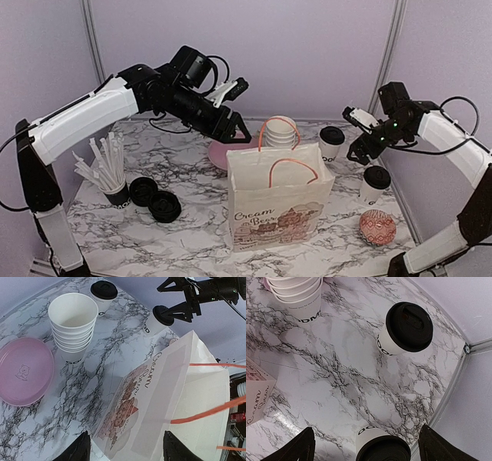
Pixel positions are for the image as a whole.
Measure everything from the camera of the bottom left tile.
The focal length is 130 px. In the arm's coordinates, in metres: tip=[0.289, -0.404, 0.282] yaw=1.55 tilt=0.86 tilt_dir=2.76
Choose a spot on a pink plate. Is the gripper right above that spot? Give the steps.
Pink plate: at (22, 371)
Spot straight below the gripper: (89, 423)
Offset right in the picture: about -0.208 m
Offset up in the picture: about 0.123 m
Picture right, in the arm's axes = (cos(yaw), sin(yaw)) = (cos(1.55), sin(1.55)) = (0.021, 1.000)
Picture up, in the arm's axes = (-sin(yaw), cos(yaw)) = (-1.000, 0.021)
Move = offset right * picture right + offset up * picture up = -0.208 * (0.021, 1.000) + 0.123 * (-1.000, 0.021) = (-0.127, -0.205) m
Target = tip + move = (0.289, -0.404) + (-0.127, -0.205) = (0.162, -0.609) m
Length of the move = sqrt((-0.127)^2 + (-0.205)^2) = 0.241 m
Lined up (within 0.02 m)? 0.241 >= 0.02, so no
